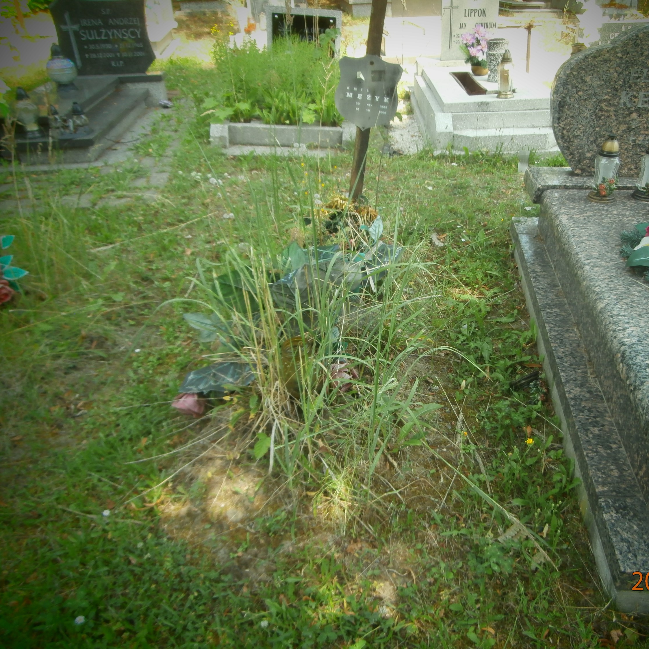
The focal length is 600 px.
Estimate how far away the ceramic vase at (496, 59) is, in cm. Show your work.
Edge pixels: (498, 38), (495, 82)
Actual span ≈ 31.1 cm
Span in pixels = sqrt((498 - 495)^2 + (82 - 38)^2) = 44 px
Depth = focal length * actual span / span in pixels = 600 * 31.1 / 44 = 424.1 cm
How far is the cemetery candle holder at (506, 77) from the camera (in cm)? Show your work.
Edge pixels: (506, 49), (506, 98)
Actual span ≈ 31.7 cm
Span in pixels = 98 - 49 = 49 px
Depth = focal length * actual span / span in pixels = 600 * 31.7 / 49 = 388.2 cm
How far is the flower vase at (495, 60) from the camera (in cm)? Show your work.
Edge pixels: (498, 38), (495, 82)
Actual span ≈ 31.0 cm
Span in pixels = sqrt((498 - 495)^2 + (82 - 38)^2) = 44 px
Depth = focal length * actual span / span in pixels = 600 * 31.0 / 44 = 422.7 cm
